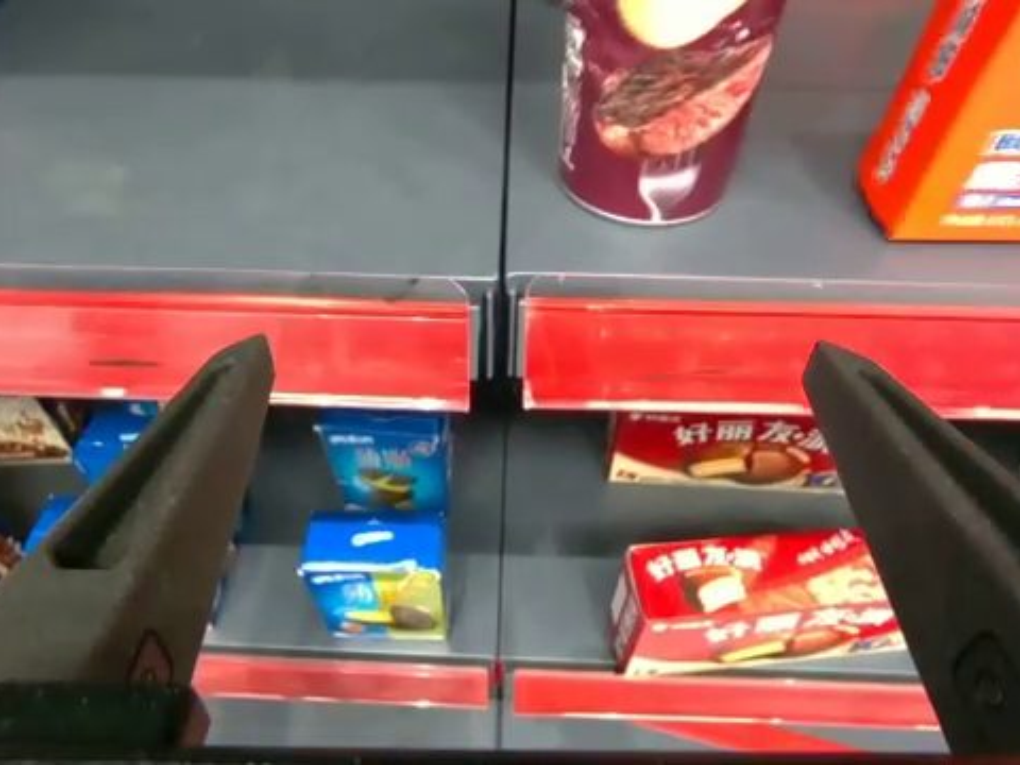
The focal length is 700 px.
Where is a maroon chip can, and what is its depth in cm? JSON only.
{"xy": [664, 56], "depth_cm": 21.3}
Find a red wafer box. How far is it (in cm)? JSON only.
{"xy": [736, 602], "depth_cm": 47.4}
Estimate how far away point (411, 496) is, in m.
0.607
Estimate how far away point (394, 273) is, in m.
0.248
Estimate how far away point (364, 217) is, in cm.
26.6
